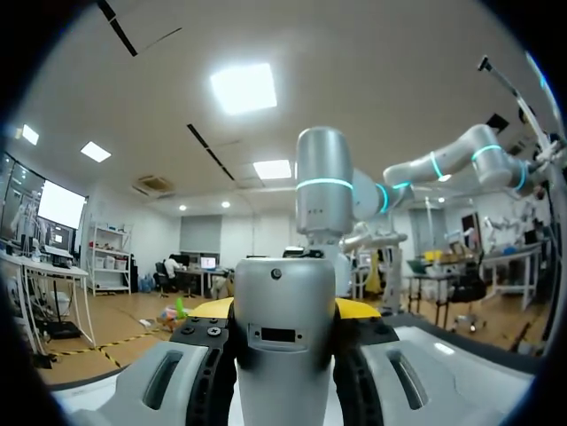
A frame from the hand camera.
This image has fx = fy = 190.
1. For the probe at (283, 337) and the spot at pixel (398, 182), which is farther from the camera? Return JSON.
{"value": "spot at pixel (398, 182)"}
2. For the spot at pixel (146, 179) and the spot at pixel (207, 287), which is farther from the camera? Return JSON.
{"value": "spot at pixel (207, 287)"}
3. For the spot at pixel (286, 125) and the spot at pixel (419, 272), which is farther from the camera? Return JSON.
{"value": "spot at pixel (286, 125)"}
